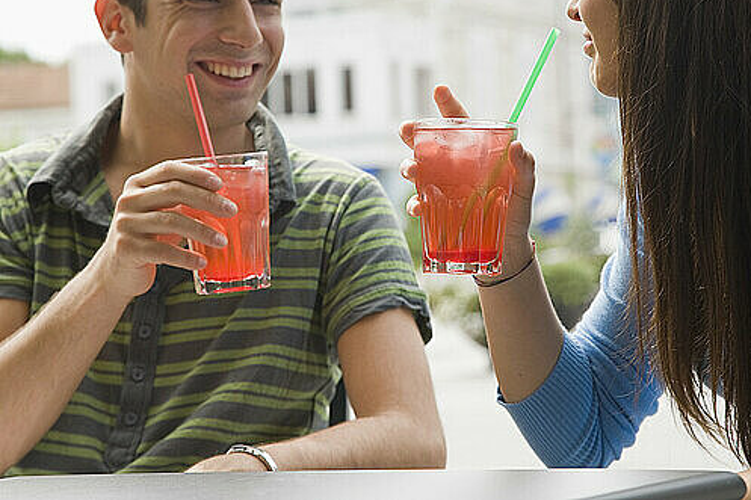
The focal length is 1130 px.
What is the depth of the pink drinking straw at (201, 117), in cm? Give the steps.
Endpoints: (189, 73), (210, 159)
Real size ≈ 12.2 cm
Apparent size = √((210 - 189)² + (159 - 73)²) = 89 px
Distance from the camera = focal length × real size / apparent size = 1130 × 12.2 / 89 = 154.9 cm
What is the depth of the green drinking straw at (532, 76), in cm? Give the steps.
Endpoints: (557, 28), (511, 123)
Real size ≈ 12.9 cm
Apparent size = √((557 - 511)² + (123 - 28)²) = 106 px
Distance from the camera = focal length × real size / apparent size = 1130 × 12.9 / 106 = 137.5 cm
